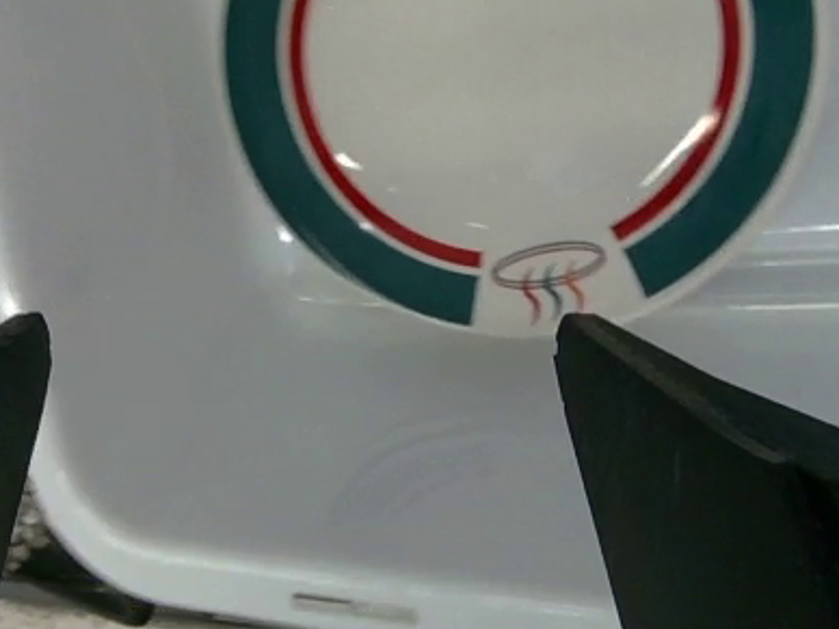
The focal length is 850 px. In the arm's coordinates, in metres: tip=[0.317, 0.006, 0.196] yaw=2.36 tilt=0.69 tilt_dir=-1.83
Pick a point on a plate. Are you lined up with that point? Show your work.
Plate: pixel (526, 39)
Going straight down, the gripper lands at: (497, 139)
Gap right in the image ≈ 0.009 m
Gap up in the image ≈ 0.037 m
Image right, in the arm's axes = (cos(yaw), sin(yaw)) = (cos(2.36), sin(2.36)) = (-0.710, 0.704)
Image up, in the arm's axes = (-sin(yaw), cos(yaw)) = (-0.704, -0.710)
Move = gap right * image right + gap up * image up = 0.009 * (-0.710, 0.704) + 0.037 * (-0.704, -0.710) = (-0.032, -0.020) m
Target = tip + move = (0.317, 0.006) + (-0.032, -0.020) = (0.285, -0.014) m
Length of the move = sqrt((-0.032)^2 + (-0.020)^2) = 0.038 m
Lined up (within 0.02 m)? 0.038 >= 0.02, so no
